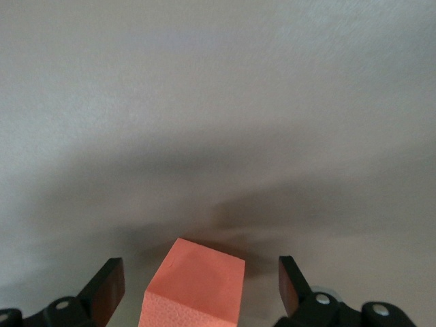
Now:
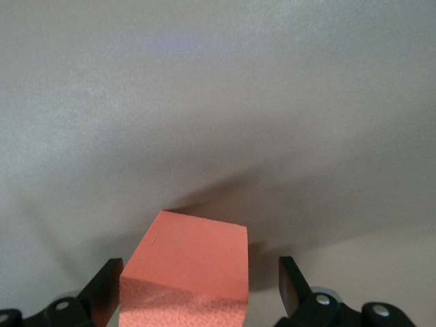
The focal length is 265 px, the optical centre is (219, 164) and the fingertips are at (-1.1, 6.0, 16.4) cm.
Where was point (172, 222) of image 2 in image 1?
[186, 249]
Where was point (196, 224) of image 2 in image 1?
[205, 253]
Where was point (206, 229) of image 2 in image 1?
[211, 260]
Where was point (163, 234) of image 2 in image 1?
[178, 261]
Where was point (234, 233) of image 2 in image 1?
[233, 266]
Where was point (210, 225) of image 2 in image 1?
[216, 255]
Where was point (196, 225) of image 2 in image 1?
[205, 255]
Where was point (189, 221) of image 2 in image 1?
[200, 250]
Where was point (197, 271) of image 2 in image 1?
[201, 296]
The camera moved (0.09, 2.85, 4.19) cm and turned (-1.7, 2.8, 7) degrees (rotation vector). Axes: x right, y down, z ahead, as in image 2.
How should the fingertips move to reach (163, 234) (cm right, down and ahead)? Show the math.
In image 1: (178, 261)
Lens distortion: small
With the camera's turn undone = (178, 261) rotated by (1.7, -2.8, -7) degrees = (177, 258)
Disparity in y = 258 - 234 = 24 px
Pixels from centre = 258 - 164 = 94 px
Depth = (focal length * move down - pixels from centre * move ahead) / disparity = (265 * 2.85 - 94 * 4.19) / 24 = (755.25 - 393.86) / 24 = 361.39 / 24 = 15.1 cm
Right of the camera = (x - centre x) * depth / focal length = (163 - 219) * 15.1 / 265 = -3.2 cm
Down from the camera = (y - centre y) * depth / focal length = (234 - 164) * 15.1 / 265 = 4.0 cm
From the fingertips = (right, down, depth) - fingertips = (-3.2, 4.0, 15.1) - (-1.1, 6.0, 16.4) = (-2.1, -2.0, -1.3) cm
Would the fingertips close on that exact spot? no
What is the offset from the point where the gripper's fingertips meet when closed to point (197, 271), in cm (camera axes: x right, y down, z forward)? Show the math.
In image 1: (201, 296)
Lens distortion: small
With the camera's turn undone = (201, 296) rotated by (1.7, -2.8, -7) degrees = (204, 289)
Disparity in y = 289 - 271 = 18 px
Pixels from centre = 289 - 164 = 125 px
Depth = (focal length * move down - pixels from centre * move ahead) / disparity = (265 * 2.85 - 125 * 4.19) / 18 = (755.25 - 523.75) / 18 = 231.5 / 18 = 12.9 cm
Right of the camera = (x - centre x) * depth / focal length = (197 - 219) * 12.9 / 265 = -1.1 cm
Down from the camera = (y - centre y) * depth / focal length = (271 - 164) * 12.9 / 265 = 5.2 cm
From the fingertips = (right, down, depth) - fingertips = (-1.1, 5.2, 12.9) - (-1.1, 6.0, 16.4) = (0.0, -0.8, -3.5) cm
Would the fingertips close on that exact spot? maybe
